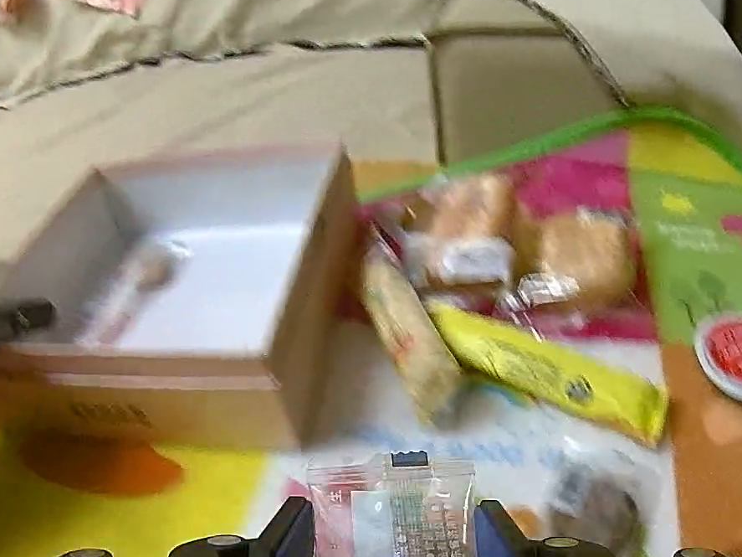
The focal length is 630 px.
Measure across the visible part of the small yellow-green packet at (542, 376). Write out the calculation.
Physical size: about 2.9 cm
Edge pixels: (534, 397), (556, 344)
Size in pixels = sqrt((556 - 534)^2 + (397 - 344)^2) = 57 px
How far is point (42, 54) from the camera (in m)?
1.096
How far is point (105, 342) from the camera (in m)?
0.355
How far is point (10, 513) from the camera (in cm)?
28.5
